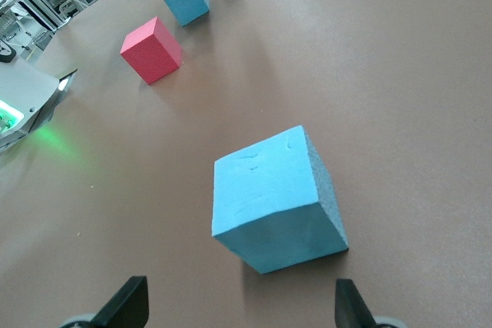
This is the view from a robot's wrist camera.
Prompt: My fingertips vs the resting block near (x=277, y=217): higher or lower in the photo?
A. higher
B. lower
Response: B

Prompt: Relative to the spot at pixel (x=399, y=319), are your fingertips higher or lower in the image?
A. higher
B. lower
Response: A

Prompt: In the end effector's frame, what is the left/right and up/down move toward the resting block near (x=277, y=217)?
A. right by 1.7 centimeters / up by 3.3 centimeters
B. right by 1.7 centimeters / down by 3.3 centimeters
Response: A

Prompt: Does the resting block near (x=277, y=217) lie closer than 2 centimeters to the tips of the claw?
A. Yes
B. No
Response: B

